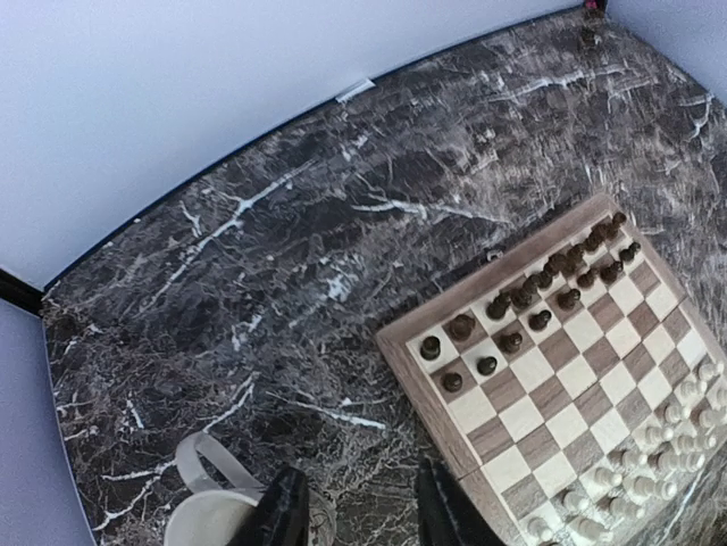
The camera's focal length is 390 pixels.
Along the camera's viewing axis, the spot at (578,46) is 49.1 centimeters out.
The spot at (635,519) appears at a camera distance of 22.5 centimeters.
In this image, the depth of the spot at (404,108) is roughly 47.5 centimeters.
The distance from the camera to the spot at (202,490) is 20.2 centimeters.
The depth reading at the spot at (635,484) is 23.8 centimeters.
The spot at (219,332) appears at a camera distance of 39.0 centimeters.
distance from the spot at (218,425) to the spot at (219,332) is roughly 9.7 centimeters
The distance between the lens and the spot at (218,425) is 34.8 centimeters.
